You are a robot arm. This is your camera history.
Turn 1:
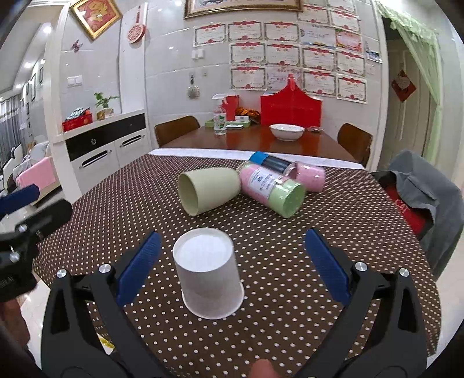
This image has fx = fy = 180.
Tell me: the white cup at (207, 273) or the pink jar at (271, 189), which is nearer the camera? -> white cup
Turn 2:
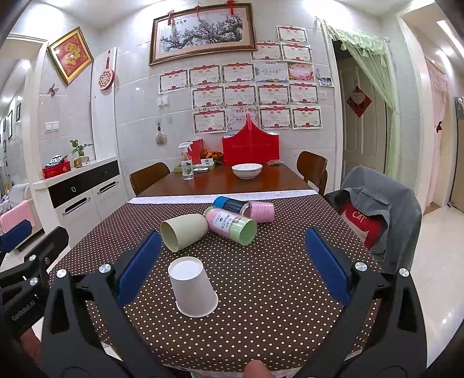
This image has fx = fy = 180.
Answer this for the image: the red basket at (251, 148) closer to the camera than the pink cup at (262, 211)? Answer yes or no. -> no
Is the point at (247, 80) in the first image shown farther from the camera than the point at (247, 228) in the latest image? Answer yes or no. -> yes
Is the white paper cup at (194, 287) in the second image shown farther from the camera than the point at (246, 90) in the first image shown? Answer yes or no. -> no
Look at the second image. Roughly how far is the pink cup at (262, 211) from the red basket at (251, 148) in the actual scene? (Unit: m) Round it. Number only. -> 0.85
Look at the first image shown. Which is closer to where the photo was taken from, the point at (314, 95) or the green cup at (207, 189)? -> green cup at (207, 189)
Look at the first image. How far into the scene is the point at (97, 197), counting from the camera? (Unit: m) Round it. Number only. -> 0.37
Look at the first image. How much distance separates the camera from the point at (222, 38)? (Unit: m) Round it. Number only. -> 1.07
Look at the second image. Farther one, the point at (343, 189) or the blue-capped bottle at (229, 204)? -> point at (343, 189)
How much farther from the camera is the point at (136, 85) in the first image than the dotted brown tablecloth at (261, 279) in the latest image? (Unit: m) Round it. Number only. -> 1.07
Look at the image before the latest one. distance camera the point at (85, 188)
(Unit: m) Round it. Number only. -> 0.92
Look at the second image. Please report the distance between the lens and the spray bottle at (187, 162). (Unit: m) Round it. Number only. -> 1.00
